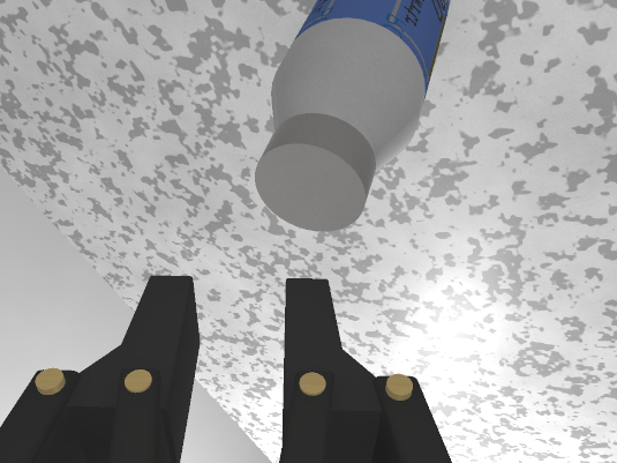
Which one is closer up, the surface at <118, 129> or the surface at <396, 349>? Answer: surface at <118, 129>
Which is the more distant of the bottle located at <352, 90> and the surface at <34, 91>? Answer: surface at <34, 91>
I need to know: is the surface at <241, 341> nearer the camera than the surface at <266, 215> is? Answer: No.
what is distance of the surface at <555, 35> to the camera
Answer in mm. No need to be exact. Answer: 234
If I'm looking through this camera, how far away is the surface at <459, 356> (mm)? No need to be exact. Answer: 398
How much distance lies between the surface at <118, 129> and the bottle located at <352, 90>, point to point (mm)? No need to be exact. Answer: 213
